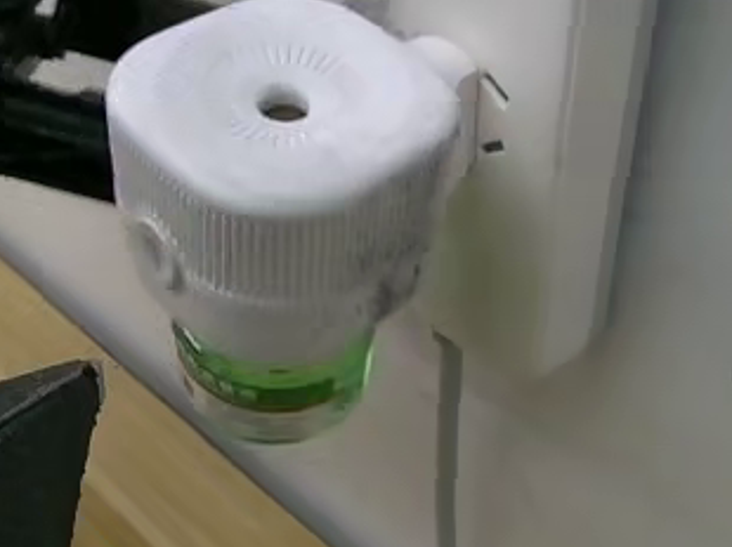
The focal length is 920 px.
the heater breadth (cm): 5.9
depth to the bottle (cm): 17.4
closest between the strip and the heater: heater
